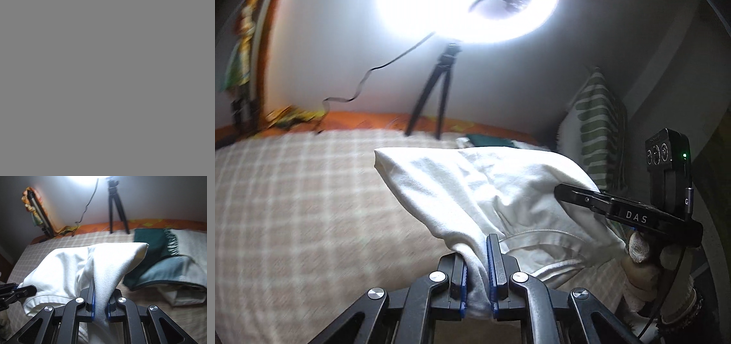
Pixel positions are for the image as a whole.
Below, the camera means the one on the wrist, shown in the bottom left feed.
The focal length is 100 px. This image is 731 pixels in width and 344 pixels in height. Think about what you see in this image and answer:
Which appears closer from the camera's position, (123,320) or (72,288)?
(123,320)

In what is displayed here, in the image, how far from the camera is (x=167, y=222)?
1.179 ft

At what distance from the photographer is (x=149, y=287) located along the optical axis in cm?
23.4

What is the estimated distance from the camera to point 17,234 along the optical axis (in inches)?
26.83

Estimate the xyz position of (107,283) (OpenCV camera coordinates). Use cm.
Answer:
(0.4, 2.2, 9.1)

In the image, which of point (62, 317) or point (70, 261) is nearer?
point (62, 317)

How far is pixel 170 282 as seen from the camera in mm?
178

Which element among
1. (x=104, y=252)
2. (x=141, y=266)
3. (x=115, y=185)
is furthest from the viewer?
(x=115, y=185)

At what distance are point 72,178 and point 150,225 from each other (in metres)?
0.383

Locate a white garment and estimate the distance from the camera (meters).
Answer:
(112, 263), 0.104 meters

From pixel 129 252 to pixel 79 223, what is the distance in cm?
45.4

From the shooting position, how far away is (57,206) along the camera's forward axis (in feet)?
1.387

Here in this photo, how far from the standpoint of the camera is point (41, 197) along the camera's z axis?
0.376 m

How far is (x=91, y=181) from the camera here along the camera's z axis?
0.304 metres

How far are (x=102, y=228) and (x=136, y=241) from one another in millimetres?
233

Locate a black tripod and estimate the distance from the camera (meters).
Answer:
(119, 206), 0.316 meters

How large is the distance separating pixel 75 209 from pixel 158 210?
1.272 feet

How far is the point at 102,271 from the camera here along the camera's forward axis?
0.100m

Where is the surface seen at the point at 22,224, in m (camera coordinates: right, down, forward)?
(-0.636, -0.266, 0.567)
